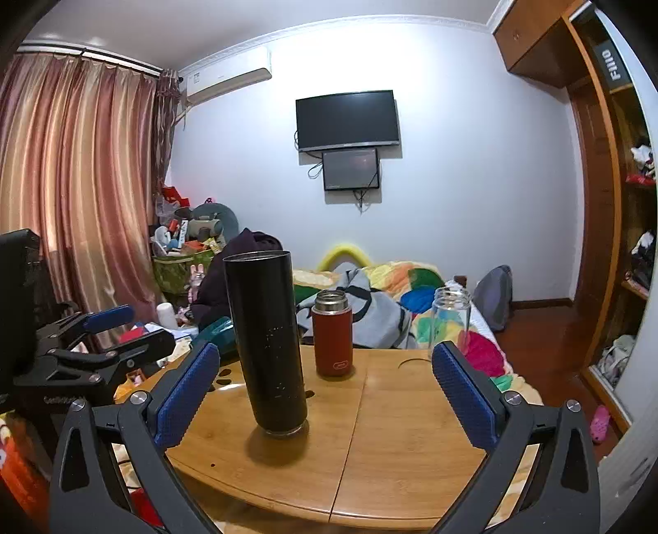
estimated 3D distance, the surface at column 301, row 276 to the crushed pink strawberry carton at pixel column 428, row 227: no crushed pink strawberry carton in this image
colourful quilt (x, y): column 395, row 288
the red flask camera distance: 363 mm
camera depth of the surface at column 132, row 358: 112 mm
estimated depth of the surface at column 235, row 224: 1969 mm
